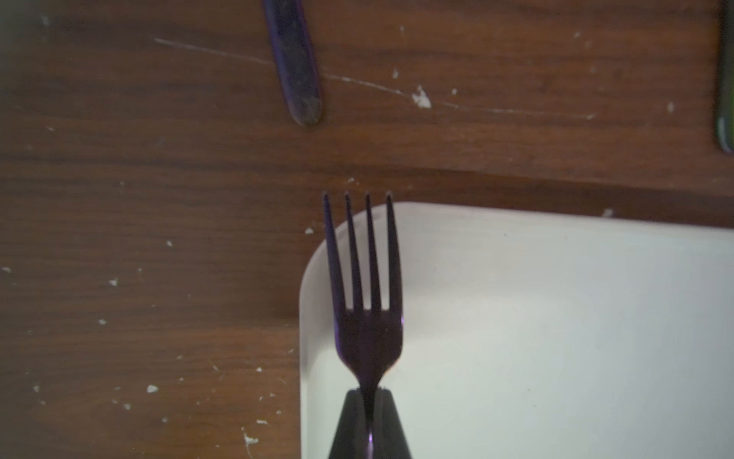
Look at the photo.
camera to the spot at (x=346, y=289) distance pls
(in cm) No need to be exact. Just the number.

10

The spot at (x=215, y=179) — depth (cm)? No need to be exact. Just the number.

9

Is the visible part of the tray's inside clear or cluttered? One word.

Clear

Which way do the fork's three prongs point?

The fork has four prongs, not three, and they point toward the top of the image.

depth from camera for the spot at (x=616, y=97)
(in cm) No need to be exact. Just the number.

9

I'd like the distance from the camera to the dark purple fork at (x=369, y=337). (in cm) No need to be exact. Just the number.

9

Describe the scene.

A dark purple fork is held by a gripper at the bottom edge, over the corner of a white tray on a brown wood-grain surface. The end of another dark, purplish handle is visible at the top, and part of a dark green object shows at the right edge. The surface has small white specks and a long pale scratch.

